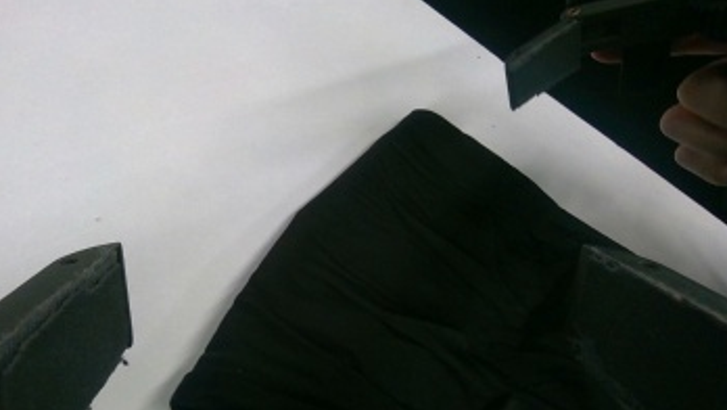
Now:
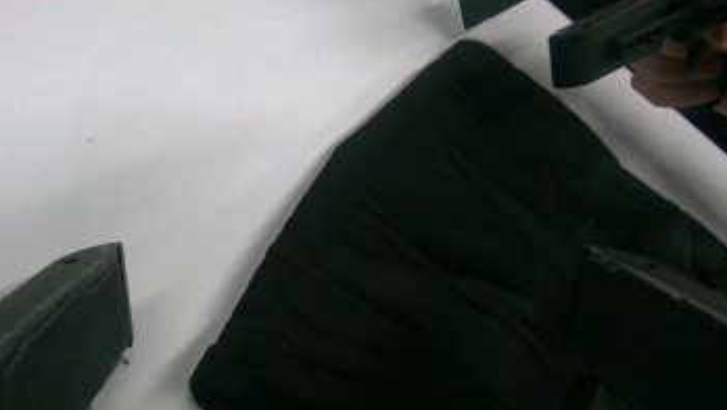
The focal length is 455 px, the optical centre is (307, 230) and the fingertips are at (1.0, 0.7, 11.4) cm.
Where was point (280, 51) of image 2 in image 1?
[254, 134]
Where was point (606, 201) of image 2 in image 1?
[547, 242]
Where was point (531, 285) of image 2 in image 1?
[466, 320]
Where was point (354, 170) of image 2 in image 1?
[308, 232]
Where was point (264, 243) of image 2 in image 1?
[233, 294]
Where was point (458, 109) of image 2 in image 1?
[408, 173]
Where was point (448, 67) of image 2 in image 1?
[399, 137]
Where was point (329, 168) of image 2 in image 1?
[288, 231]
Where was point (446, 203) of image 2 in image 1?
[390, 255]
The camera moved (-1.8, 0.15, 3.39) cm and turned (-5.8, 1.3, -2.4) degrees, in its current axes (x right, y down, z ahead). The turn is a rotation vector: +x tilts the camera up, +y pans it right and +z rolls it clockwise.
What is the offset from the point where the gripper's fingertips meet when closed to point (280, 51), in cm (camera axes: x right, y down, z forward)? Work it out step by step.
In image 1: (254, 134)
Lens distortion: small
Corrected for the turn = (254, 134) rotated by (5.8, -1.3, 2.4) degrees = (247, 82)
Shift in x = 247 - 280 = -33 px
Pixels from centre = 247 - 307 = -60 px
Depth = (focal length × move right - pixels from centre × move ahead) / shift = (455 × (-1.8) - (-60) × 3.39) / (-33) = (-819 - (-203.4)) / (-33) = -615.6 / (-33) = 18.7 cm
Right of the camera = (x - centre x) × depth / focal length = (280 - 307) × 18.7 / 455 = -1.1 cm
Down from the camera = (y - centre y) × depth / focal length = (51 - 230) × 18.7 / 455 = -7.4 cm
From the fingertips = (right, down, depth) - fingertips = (-1.1, -7.4, 18.7) - (1.0, 0.7, 11.4) = (-2.1, -8.1, 7.3) cm
If I closed now, would that point be between the fingertips? no
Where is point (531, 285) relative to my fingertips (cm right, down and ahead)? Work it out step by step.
In image 1: (466, 320)
Lens distortion: small
Corrected for the turn = (466, 320) rotated by (5.8, -1.3, 2.4) degrees = (449, 279)
Shift in x = 449 - 531 = -82 px
Pixels from centre = 449 - 307 = 142 px
Depth = (focal length × move right - pixels from centre × move ahead) / shift = (455 × (-1.8) - 142 × 3.39) / (-82) = (-819 - 481.38) / (-82) = -1300.38 / (-82) = 15.9 cm
Right of the camera = (x - centre x) × depth / focal length = (531 - 307) × 15.9 / 455 = 7.8 cm
Down from the camera = (y - centre y) × depth / focal length = (285 - 230) × 15.9 / 455 = 1.9 cm
From the fingertips = (right, down, depth) - fingertips = (7.8, 1.9, 15.9) - (1.0, 0.7, 11.4) = (6.8, 1.2, 4.5) cm
If I closed now, would that point be between the fingertips? no
